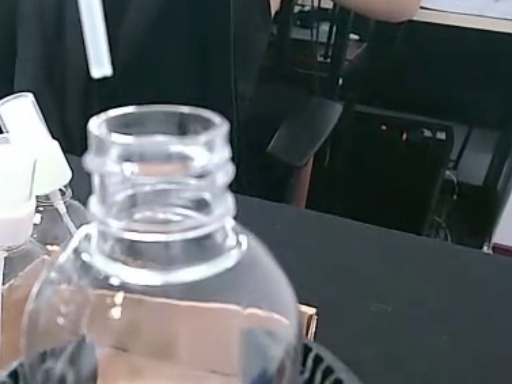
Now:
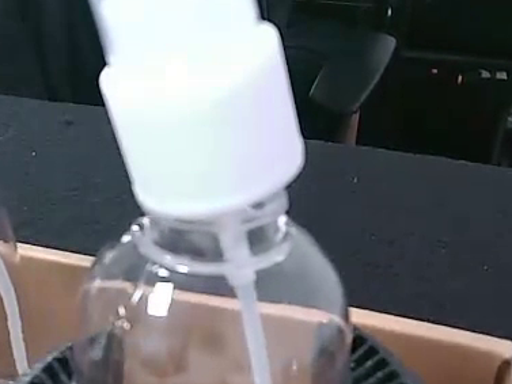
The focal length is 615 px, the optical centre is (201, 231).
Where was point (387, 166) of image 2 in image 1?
[294, 209]
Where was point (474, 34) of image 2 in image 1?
[417, 100]
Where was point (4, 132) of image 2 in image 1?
hidden
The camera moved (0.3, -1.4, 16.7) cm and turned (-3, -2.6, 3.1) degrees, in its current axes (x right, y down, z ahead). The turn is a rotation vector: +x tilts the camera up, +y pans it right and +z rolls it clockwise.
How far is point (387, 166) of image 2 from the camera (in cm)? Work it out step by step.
Same point in image 1: (294, 209)
Lens distortion: small
With the camera's turn undone = (294, 209) rotated by (3, 2.6, -3.1) degrees = (321, 171)
Disparity in x = 321 - 387 = -66 px
Pixels from centre = 321 - 201 = 120 px
Depth = (focal length × move right - pixels from centre × move ahead) / disparity = (615 × 0.3 - 120 × 16.7) / (-66) = (184.5 - 2004) / (-66) = -1819.5 / (-66) = 27.6 cm
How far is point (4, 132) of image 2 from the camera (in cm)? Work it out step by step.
Same point in image 1: hidden, so can't triangulate
Depth by eye ≈ 31.5 cm
